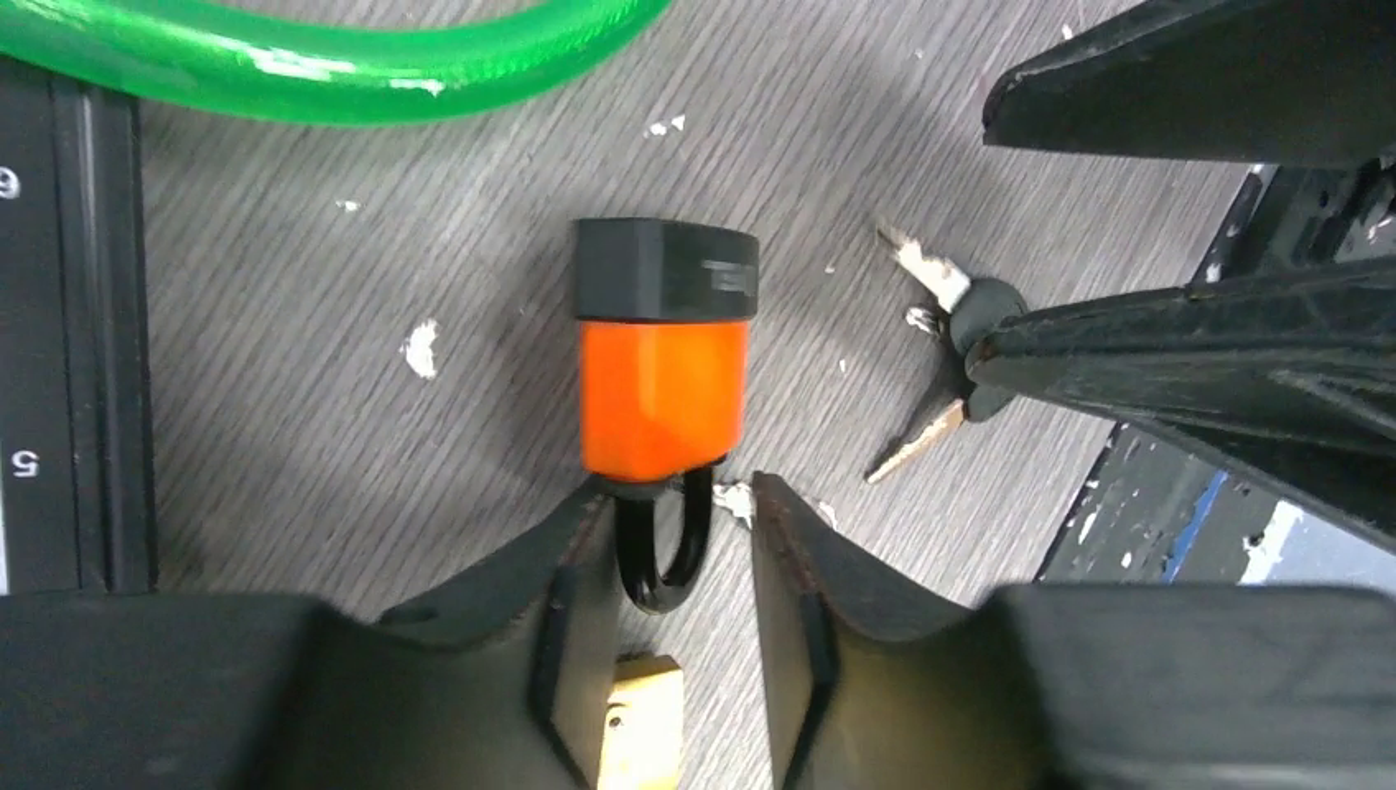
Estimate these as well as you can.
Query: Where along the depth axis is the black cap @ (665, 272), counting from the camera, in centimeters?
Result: 11.2
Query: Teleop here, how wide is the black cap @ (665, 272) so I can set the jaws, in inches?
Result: 0.6
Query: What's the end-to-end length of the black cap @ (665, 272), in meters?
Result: 0.032
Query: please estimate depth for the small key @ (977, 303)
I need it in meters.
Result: 0.182
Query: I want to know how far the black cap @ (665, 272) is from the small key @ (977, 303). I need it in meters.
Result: 0.104
